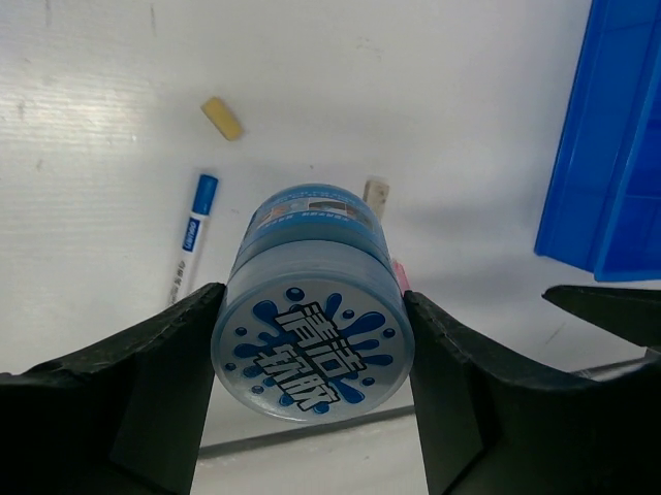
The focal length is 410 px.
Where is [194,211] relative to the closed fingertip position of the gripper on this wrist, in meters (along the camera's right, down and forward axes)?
(-0.103, -0.048, 0.174)

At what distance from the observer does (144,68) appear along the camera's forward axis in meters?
0.293

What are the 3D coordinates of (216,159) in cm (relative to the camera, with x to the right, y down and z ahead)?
(-9.3, -7.5, 32.9)

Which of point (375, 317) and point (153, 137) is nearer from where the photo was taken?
point (375, 317)

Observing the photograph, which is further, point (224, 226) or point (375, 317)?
point (224, 226)

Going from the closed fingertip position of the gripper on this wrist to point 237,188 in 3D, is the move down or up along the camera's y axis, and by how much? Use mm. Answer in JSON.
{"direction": "up", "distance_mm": 70}

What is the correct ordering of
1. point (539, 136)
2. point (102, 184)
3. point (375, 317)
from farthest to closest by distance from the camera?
point (539, 136), point (102, 184), point (375, 317)

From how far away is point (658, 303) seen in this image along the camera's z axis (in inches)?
6.95

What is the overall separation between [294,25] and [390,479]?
517mm

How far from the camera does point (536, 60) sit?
41.8 centimetres

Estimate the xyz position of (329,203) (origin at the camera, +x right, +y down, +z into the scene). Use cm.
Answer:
(0.0, -1.8, 15.1)

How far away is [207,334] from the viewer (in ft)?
0.408

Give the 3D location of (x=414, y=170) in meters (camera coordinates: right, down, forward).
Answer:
(0.083, -0.080, 0.401)

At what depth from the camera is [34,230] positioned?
29.5 centimetres

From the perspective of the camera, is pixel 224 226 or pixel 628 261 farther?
pixel 628 261

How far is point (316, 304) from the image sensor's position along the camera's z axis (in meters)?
0.115

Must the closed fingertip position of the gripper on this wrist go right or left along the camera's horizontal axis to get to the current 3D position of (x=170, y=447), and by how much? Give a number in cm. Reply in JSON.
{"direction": "left", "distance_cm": 3.3}

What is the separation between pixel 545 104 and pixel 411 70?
6.90 inches

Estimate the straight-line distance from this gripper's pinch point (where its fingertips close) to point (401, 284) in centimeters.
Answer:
29.2

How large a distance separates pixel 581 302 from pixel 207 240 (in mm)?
274

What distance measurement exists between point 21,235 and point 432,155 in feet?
1.167

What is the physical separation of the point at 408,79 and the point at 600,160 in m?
0.220

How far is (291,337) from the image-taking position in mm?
121

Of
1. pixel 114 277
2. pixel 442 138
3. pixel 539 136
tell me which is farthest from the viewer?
pixel 539 136

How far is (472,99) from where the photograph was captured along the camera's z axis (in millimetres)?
403

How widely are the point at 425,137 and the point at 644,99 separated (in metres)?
0.204

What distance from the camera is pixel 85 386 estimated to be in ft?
0.209
